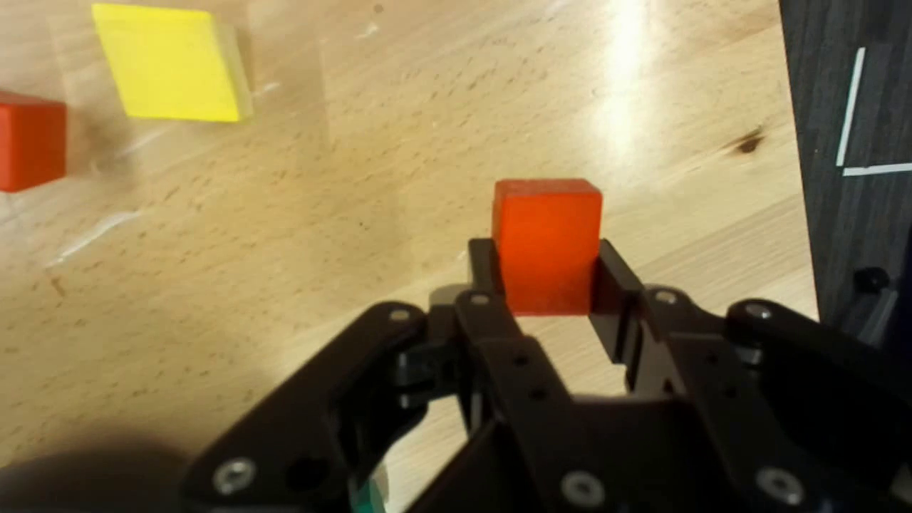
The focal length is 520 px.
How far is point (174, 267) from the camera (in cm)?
21.7
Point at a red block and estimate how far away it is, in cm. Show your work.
Pixel: (33, 116)
Endpoints: (33, 97), (33, 186)
Span in the image = 186 − 97 = 89 px
Real span ≈ 2.9 cm
Depth = focal length × real span / span in the image = 520 × 2.9 / 89 = 16.9 cm
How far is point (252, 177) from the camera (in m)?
0.21
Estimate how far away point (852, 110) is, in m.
1.36
